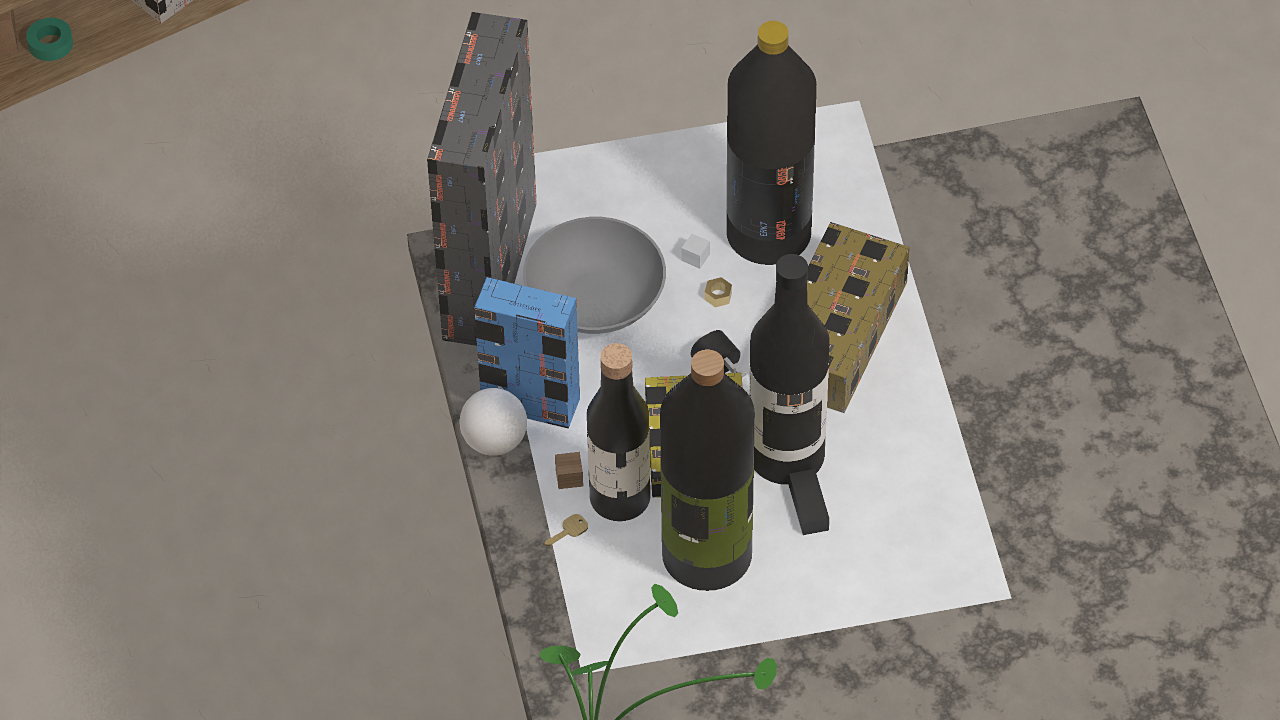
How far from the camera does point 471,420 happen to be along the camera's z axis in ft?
13.173

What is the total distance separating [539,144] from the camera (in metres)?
5.246

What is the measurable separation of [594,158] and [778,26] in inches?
14.72

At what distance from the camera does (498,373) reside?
4.035 metres

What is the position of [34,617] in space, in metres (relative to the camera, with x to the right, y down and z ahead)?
(-0.714, 0.304, 4.823)

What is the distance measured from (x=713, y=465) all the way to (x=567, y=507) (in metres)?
0.272

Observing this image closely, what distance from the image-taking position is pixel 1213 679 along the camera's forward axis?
389.2 centimetres

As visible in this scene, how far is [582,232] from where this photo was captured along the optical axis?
4187mm

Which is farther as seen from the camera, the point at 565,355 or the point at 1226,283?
the point at 1226,283

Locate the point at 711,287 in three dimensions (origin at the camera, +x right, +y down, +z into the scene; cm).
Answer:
(7.3, -7.4, 416.8)

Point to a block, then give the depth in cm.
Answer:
(569, 470), 401.5 cm

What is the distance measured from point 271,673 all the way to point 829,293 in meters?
1.014

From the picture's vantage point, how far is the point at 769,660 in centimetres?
364.5

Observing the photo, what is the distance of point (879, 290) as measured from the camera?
4098 mm

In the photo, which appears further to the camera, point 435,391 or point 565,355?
point 435,391

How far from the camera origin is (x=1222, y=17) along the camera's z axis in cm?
536.1

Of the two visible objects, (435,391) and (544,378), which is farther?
(435,391)

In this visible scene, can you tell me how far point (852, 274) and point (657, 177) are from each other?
0.271 m
